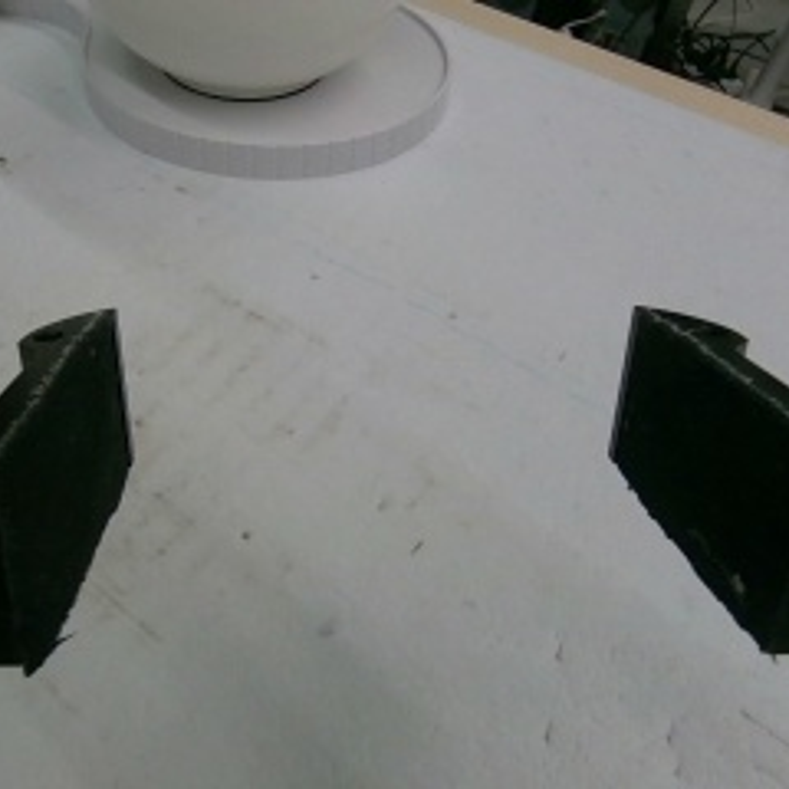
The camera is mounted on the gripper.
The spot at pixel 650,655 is 0.000 metres above the work surface.
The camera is 0.167 metres above the work surface.
